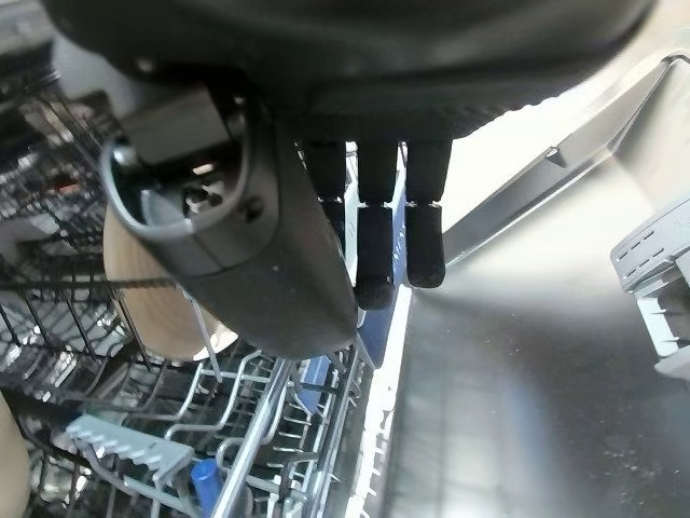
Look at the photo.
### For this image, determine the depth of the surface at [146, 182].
about 5.2 centimetres

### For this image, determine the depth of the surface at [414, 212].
about 13.7 centimetres

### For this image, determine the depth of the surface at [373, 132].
about 8.0 centimetres

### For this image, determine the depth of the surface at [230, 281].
about 6.0 centimetres

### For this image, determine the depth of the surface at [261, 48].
about 4.1 centimetres

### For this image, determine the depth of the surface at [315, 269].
about 6.7 centimetres

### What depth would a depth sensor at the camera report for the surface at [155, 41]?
about 3.8 centimetres

